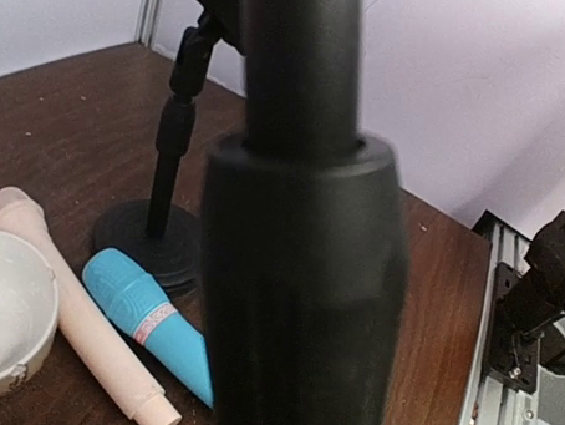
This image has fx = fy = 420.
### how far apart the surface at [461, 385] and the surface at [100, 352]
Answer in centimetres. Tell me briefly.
Just about 31.3cm.

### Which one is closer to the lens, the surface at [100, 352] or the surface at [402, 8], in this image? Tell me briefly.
It's the surface at [100, 352].

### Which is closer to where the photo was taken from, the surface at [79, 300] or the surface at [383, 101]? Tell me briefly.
Closer: the surface at [79, 300]

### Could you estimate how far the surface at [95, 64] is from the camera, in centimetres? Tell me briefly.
Around 59.9cm.

